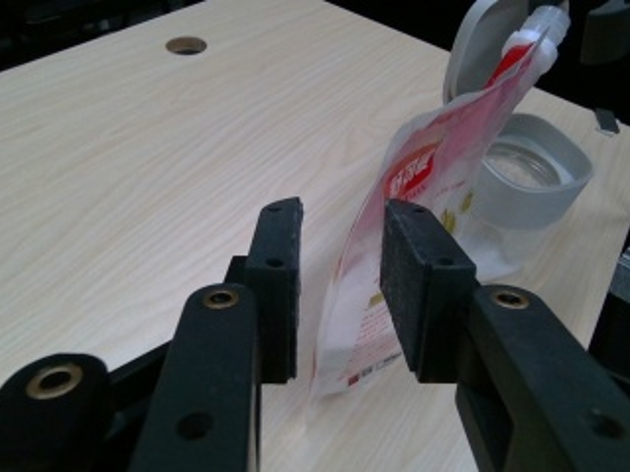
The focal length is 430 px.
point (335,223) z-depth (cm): 36
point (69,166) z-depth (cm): 37
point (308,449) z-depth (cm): 24
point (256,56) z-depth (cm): 52
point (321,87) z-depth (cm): 49
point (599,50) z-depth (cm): 16
